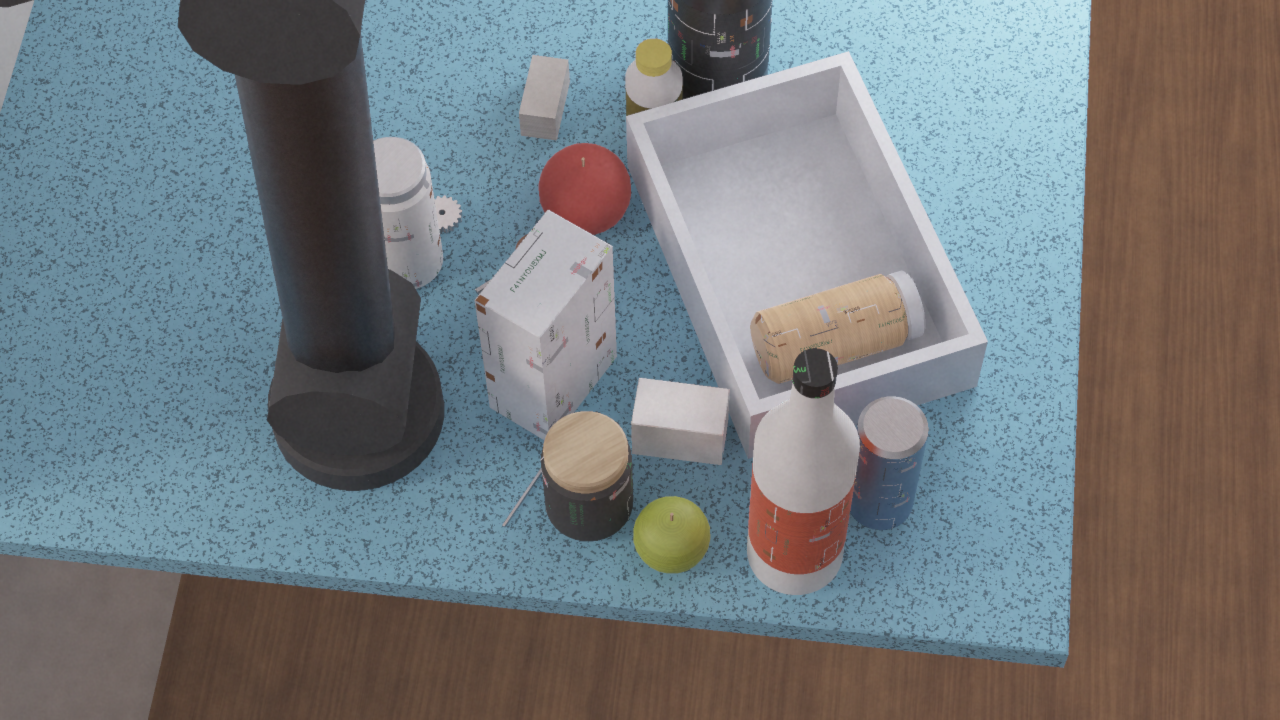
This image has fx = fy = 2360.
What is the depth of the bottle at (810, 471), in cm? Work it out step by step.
Physical size: about 7.3 cm
Edges: (753, 465), (854, 477)
Size in pixels = sqrt((854 - 753)^2 + (477 - 465)^2) = 102 px
Depth = focal length * physical size / size in pixels = 2360 * 7.3 / 102 = 168.9 cm
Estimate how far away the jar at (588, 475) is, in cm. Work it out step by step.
Physical size: about 7.0 cm
Edges: (542, 479), (632, 473)
Size in pixels = sqrt((632 - 542)^2 + (479 - 473)^2) = 90 px
Depth = focal length * physical size / size in pixels = 2360 * 7.0 / 90 = 183.6 cm
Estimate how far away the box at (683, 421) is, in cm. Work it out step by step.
Physical size: about 7.4 cm
Edges: (633, 415), (726, 427)
Size in pixels = sqrt((726 - 633)^2 + (427 - 415)^2) = 94 px
Depth = focal length * physical size / size in pixels = 2360 * 7.4 / 94 = 185.8 cm
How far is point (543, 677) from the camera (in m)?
2.801
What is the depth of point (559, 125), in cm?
206.1
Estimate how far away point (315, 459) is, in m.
1.871
